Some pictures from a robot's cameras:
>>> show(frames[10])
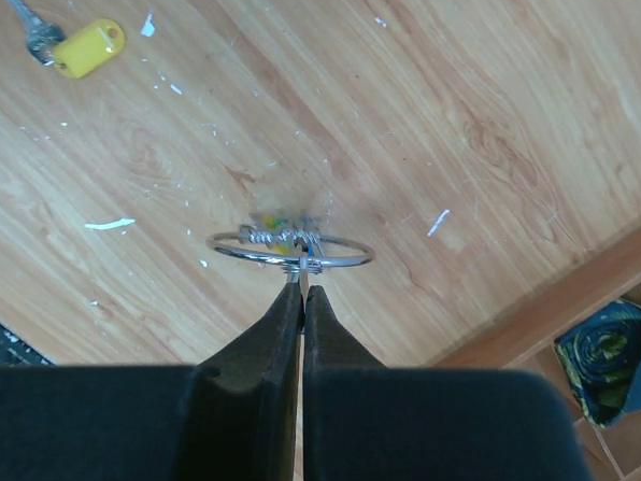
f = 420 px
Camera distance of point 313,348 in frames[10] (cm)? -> 8.9 cm.
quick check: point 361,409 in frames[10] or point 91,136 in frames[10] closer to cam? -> Point 361,409 in frames[10].
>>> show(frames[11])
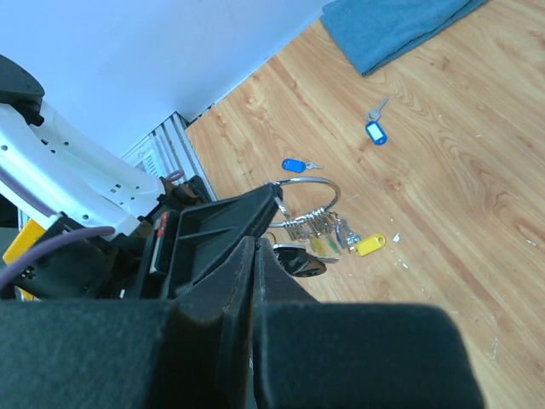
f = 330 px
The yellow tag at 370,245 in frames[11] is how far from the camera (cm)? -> 49.4 cm.
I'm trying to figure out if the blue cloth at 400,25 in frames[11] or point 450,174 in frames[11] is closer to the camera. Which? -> Point 450,174 in frames[11].
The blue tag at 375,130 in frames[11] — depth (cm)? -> 55.4 cm.
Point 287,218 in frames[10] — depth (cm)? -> 32.0 cm.
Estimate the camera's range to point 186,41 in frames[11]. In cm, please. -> 68.8 cm.
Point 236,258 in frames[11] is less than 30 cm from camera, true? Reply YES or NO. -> YES.
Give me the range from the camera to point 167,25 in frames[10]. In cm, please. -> 27.8 cm.
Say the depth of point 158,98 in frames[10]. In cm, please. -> 28.8 cm.
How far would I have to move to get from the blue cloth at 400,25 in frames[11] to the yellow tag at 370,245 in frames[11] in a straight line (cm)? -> 39.8 cm.
